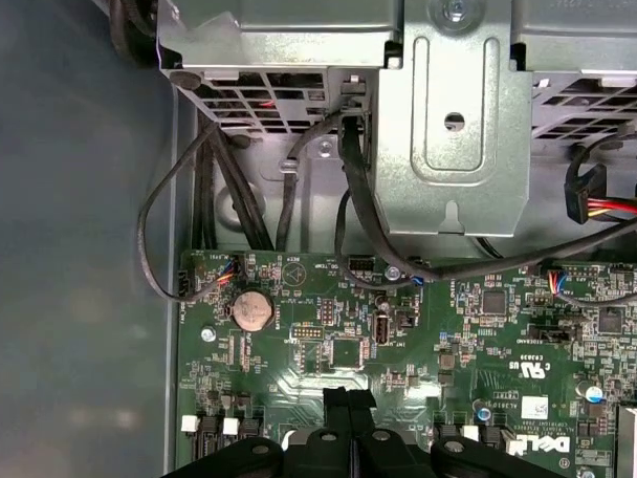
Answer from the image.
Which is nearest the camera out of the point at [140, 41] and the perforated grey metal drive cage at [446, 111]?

perforated grey metal drive cage at [446, 111]

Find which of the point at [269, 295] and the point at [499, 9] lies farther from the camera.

point at [269, 295]

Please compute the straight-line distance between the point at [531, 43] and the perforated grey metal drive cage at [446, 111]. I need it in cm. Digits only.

4

